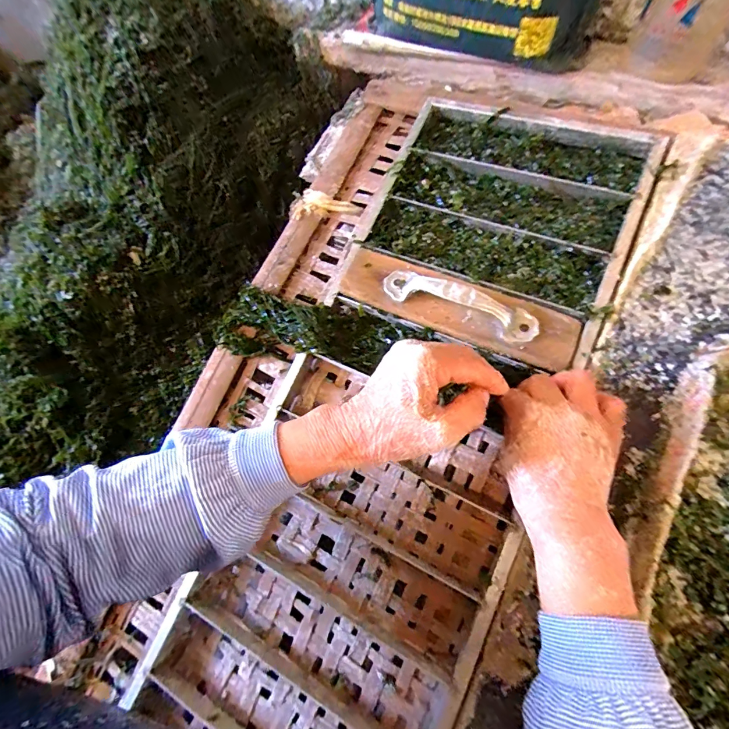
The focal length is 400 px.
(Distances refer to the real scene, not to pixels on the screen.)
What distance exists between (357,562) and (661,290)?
0.355 m

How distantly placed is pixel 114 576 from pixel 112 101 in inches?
25.42

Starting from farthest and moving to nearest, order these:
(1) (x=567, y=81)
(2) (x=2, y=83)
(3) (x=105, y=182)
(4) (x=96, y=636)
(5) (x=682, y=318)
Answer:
(2) (x=2, y=83), (3) (x=105, y=182), (1) (x=567, y=81), (4) (x=96, y=636), (5) (x=682, y=318)

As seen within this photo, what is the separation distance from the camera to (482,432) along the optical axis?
35.8cm

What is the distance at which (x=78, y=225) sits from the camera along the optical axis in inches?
24.76

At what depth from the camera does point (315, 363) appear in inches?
16.18

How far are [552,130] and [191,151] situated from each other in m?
0.501

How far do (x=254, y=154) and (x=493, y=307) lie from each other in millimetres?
494

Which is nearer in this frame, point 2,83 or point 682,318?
point 682,318

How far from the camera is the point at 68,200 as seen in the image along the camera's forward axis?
673 millimetres

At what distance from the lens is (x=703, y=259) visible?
347mm

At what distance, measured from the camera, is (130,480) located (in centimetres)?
24.4

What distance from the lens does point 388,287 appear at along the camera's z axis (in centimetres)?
38.5

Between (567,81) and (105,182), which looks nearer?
(567,81)

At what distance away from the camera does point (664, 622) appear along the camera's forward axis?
277 mm

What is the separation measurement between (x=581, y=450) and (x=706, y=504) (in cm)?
11.0

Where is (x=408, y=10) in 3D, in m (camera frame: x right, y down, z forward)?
(0.056, -0.453, 0.510)

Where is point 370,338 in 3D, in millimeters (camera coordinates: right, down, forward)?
(6, -26, 395)

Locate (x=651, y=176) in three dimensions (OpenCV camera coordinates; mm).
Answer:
(268, -176, 373)

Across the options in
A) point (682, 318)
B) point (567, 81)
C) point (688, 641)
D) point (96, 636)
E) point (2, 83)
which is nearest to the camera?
point (688, 641)

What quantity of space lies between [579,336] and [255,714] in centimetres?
42.2

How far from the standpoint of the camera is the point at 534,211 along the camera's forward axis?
0.405 meters

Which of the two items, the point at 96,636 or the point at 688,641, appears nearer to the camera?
the point at 688,641
